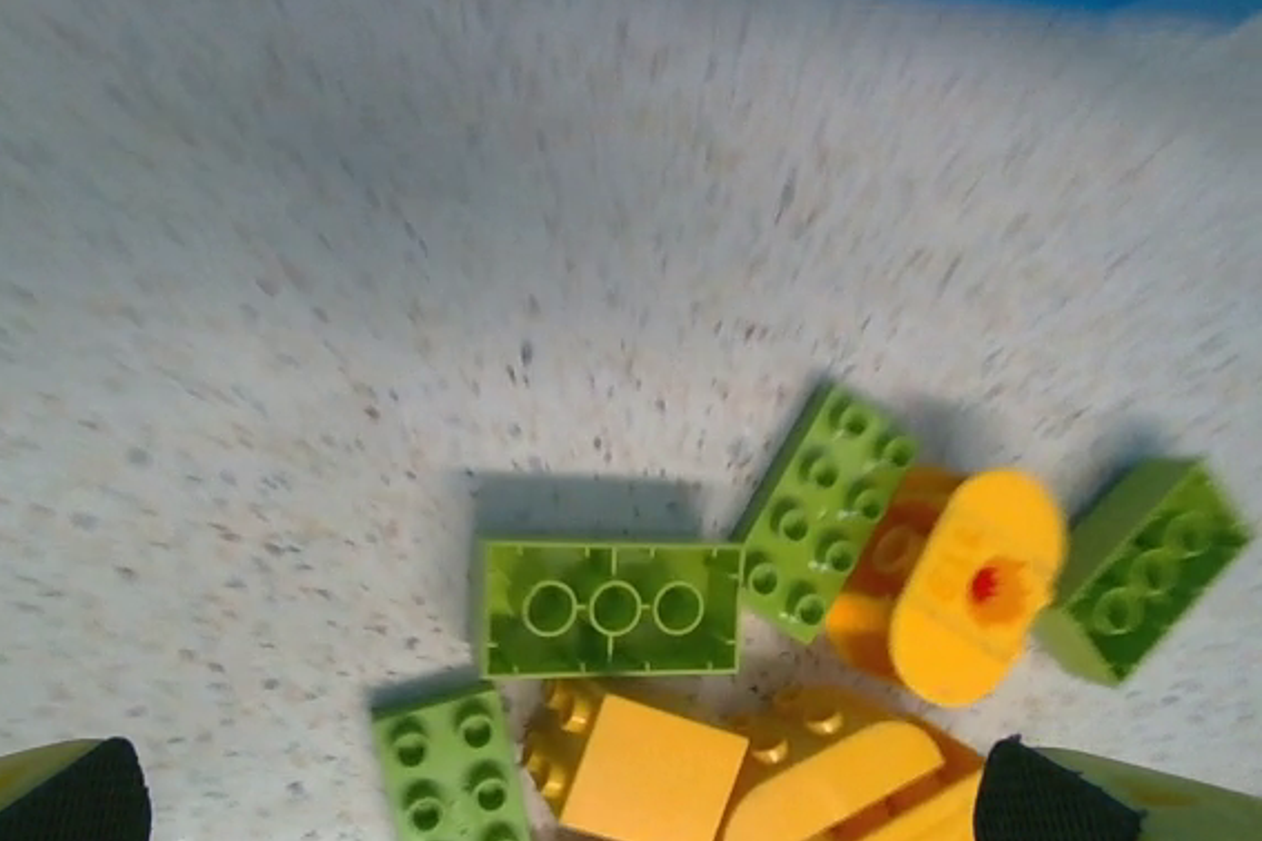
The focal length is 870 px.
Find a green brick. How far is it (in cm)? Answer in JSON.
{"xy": [448, 759], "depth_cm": 20.8}
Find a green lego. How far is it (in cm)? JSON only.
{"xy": [1160, 537], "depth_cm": 24.4}
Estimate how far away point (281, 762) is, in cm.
20.8
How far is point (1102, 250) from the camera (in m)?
0.26
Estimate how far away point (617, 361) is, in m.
0.23
